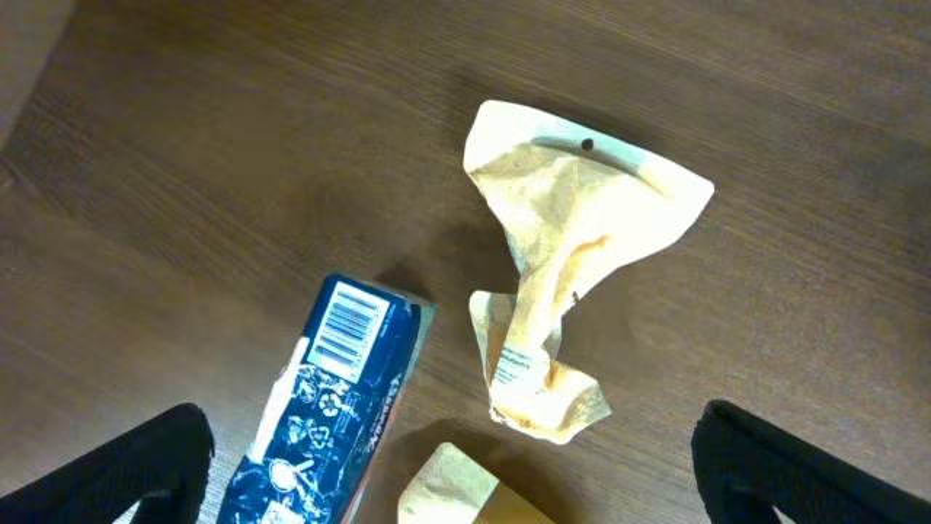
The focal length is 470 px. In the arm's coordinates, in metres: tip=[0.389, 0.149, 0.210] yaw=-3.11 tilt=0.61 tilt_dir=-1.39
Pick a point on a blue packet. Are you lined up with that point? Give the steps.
Blue packet: pixel (296, 485)
Going straight down, the gripper lands at: (493, 370)
Offset right in the picture: about -0.102 m
Offset up in the picture: about -0.061 m
Picture right, in the arm's axes = (cos(yaw), sin(yaw)) = (cos(-3.11), sin(-3.11)) = (-1.000, -0.032)
Picture up, in the arm's axes = (-sin(yaw), cos(yaw)) = (0.032, -1.000)
Move = offset right * picture right + offset up * picture up = -0.102 * (-1.000, -0.032) + (-0.061) * (0.032, -1.000) = (0.100, 0.064) m
Target = tip + move = (0.389, 0.149) + (0.100, 0.064) = (0.489, 0.213) m
Distance to move = sqrt(0.100^2 + 0.064^2) = 0.119 m
Lined up (within 0.02 m)? 0.119 >= 0.02, so no
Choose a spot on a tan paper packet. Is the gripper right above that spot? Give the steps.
Tan paper packet: pixel (589, 211)
Going straight down, the gripper lands at: (493, 370)
Offset right in the picture: about 0.053 m
Offset up in the picture: about 0.087 m
Picture right, in the arm's axes = (cos(yaw), sin(yaw)) = (cos(-3.11), sin(-3.11)) = (-1.000, -0.032)
Picture up, in the arm's axes = (-sin(yaw), cos(yaw)) = (0.032, -1.000)
Move = offset right * picture right + offset up * picture up = 0.053 * (-1.000, -0.032) + 0.087 * (0.032, -1.000) = (-0.050, -0.089) m
Target = tip + move = (0.389, 0.149) + (-0.050, -0.089) = (0.339, 0.060) m
Distance to move = sqrt((-0.050)^2 + (-0.089)^2) = 0.102 m
Lined up (within 0.02 m)? 0.102 >= 0.02, so no
